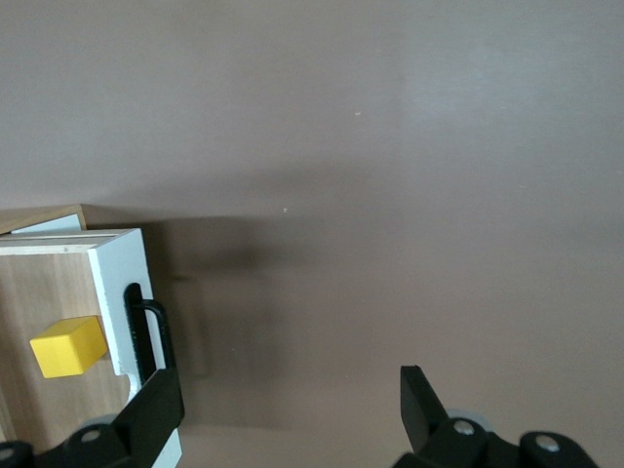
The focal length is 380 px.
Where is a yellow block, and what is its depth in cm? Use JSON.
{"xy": [72, 345], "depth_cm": 42.0}
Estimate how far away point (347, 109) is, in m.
0.47
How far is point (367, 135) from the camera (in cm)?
47.3
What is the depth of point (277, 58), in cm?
46.7
